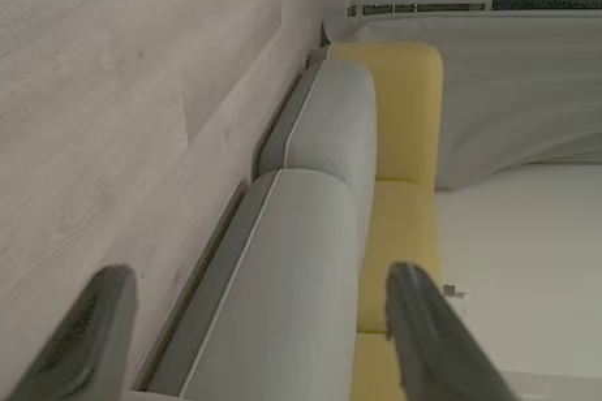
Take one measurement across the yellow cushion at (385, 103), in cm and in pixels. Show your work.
Actual span ≈ 67.9 cm
Endpoints: (385, 42), (385, 179)
Span in the image = 179 - 42 = 137 px
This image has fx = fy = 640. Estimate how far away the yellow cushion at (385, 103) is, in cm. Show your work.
Distance = focal length * actual span / span in the image = 640 * 67.9 / 137 = 317.2 cm
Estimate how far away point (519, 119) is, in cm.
380.9
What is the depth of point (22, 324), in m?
0.84
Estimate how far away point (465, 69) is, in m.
3.75
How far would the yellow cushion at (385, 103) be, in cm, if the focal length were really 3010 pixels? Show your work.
Distance = focal length * actual span / span in the image = 3010 * 67.9 / 137 = 1491.8 cm
